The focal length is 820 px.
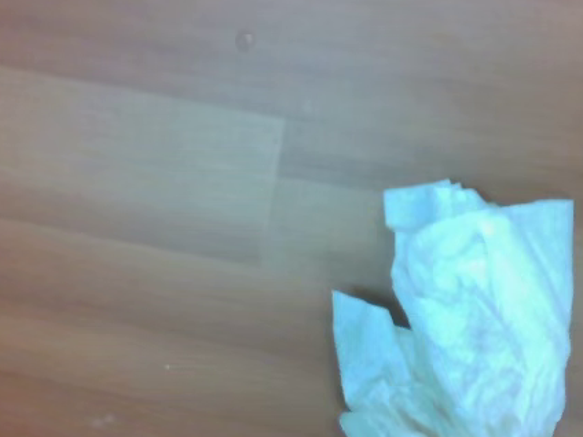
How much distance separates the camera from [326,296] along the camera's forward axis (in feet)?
1.028

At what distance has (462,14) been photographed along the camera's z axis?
29.9cm

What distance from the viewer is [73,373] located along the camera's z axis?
0.330 meters

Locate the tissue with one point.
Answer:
[475,355]

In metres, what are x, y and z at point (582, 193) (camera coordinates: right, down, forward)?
(0.106, -0.009, 0.296)

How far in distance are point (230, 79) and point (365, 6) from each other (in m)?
0.057

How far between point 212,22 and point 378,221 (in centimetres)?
9.8

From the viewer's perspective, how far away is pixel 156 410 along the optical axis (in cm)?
32.6

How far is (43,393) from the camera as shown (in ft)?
1.091

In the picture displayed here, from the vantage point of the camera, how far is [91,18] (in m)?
0.321

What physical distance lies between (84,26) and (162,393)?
0.471 feet

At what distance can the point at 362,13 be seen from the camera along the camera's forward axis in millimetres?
305

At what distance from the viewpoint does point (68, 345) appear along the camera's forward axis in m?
0.330

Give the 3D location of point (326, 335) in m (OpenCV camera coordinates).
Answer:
(0.013, 0.045, 0.315)
